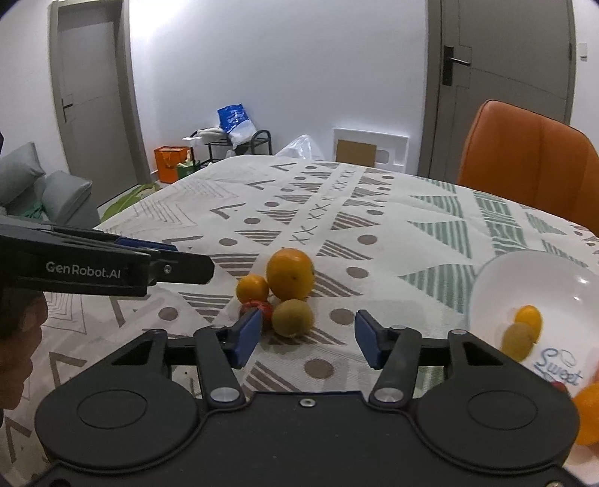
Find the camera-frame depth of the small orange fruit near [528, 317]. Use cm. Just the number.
15.1

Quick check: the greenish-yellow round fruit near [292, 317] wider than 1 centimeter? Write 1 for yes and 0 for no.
1

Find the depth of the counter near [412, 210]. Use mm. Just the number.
318

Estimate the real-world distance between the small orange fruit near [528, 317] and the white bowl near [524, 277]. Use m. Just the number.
0.046

